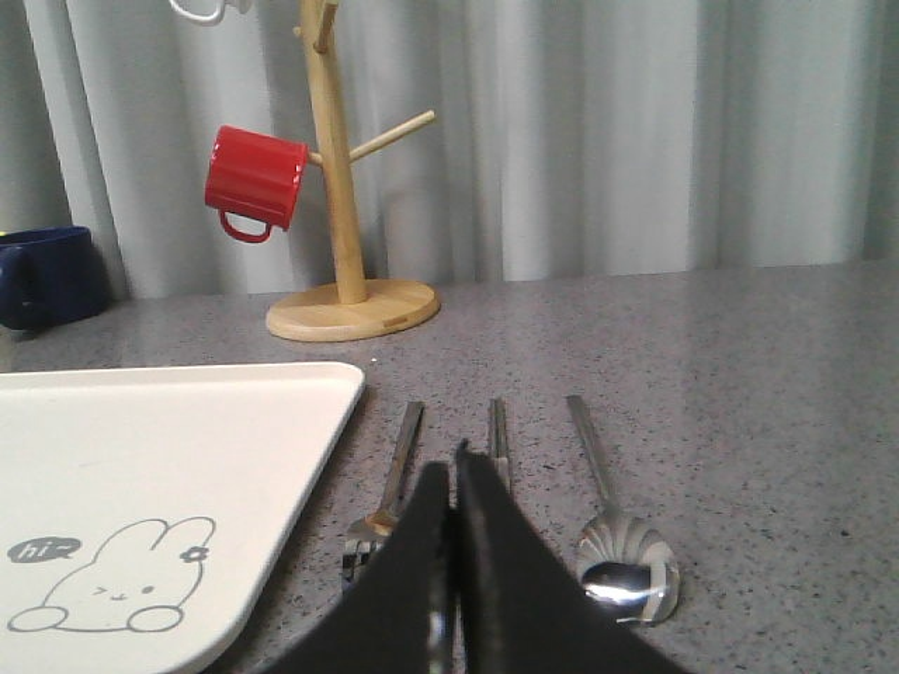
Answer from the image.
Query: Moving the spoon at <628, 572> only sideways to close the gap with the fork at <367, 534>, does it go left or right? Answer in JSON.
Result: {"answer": "left"}
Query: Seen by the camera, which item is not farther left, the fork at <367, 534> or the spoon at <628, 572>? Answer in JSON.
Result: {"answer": "the spoon"}
